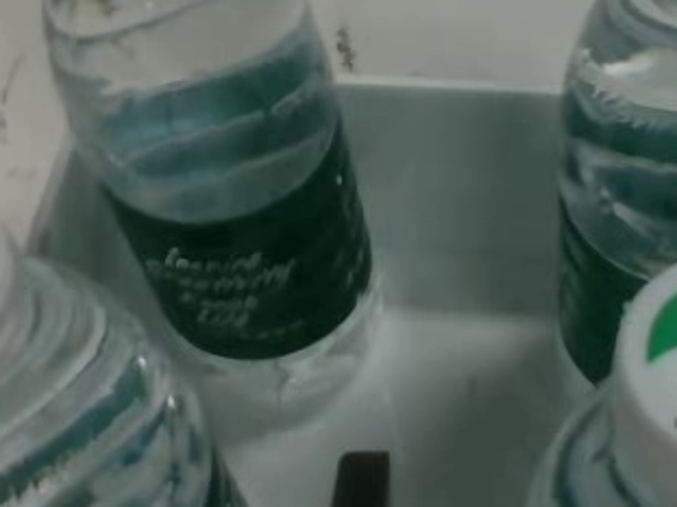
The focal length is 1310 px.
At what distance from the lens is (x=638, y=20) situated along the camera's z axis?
24.1 centimetres

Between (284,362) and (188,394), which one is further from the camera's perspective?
(284,362)

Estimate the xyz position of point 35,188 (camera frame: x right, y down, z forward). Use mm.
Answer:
(-98, -21, 443)

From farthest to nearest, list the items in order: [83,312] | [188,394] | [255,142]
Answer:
[255,142], [188,394], [83,312]

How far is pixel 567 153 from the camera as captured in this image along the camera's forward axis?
27.8 cm

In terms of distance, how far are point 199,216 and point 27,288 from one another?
93 millimetres

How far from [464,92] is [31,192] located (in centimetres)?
16.9

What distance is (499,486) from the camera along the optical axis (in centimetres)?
35.8

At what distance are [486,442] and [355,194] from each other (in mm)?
82

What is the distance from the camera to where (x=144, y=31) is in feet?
0.883

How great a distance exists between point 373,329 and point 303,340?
1.50 inches

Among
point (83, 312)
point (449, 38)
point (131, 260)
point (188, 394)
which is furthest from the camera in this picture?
point (449, 38)

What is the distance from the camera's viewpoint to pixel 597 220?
276 mm

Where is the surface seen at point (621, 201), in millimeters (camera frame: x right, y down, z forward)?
(58, -11, 266)

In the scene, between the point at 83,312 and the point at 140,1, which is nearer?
the point at 83,312

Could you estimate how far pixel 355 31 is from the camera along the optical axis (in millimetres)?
464

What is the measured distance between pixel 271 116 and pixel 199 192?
2.4cm

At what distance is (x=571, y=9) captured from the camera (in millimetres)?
456

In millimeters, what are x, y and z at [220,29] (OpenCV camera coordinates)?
(-24, -46, 272)

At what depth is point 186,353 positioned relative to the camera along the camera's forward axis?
0.362 metres

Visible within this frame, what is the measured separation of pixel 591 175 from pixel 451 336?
0.409 ft

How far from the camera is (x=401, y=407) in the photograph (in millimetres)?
375

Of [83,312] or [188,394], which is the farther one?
[188,394]
